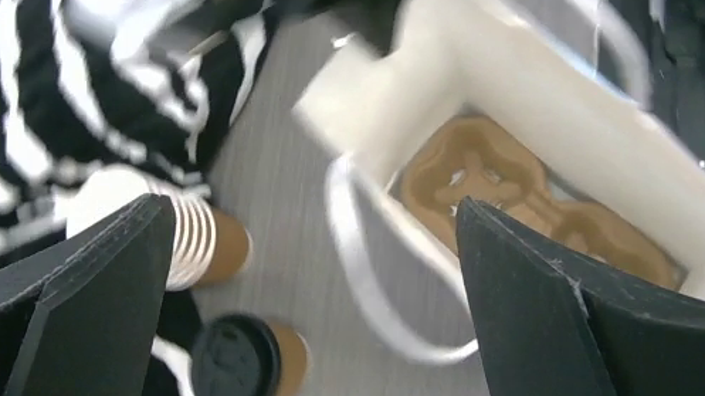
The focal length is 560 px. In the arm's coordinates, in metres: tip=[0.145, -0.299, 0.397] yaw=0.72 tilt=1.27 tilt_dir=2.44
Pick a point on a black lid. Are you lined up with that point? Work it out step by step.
Black lid: at (234, 375)
Going straight down, the gripper lands at: (517, 304)
Error right in the picture ≈ -0.214 m
Error up in the picture ≈ -0.054 m
Picture right, in the arm's axes = (cos(yaw), sin(yaw)) = (cos(0.72), sin(0.72)) = (0.752, 0.659)
Picture up, in the arm's axes = (-sin(yaw), cos(yaw)) = (-0.659, 0.752)
Move = error right * picture right + error up * picture up = -0.214 * (0.752, 0.659) + (-0.054) * (-0.659, 0.752) = (-0.125, -0.182) m
Goal = tip + move = (0.145, -0.299) + (-0.125, -0.182) = (0.020, -0.481) m
Length of the move = sqrt((-0.125)^2 + (-0.182)^2) = 0.221 m
Lined up (within 0.02 m)? 0.221 >= 0.02, so no
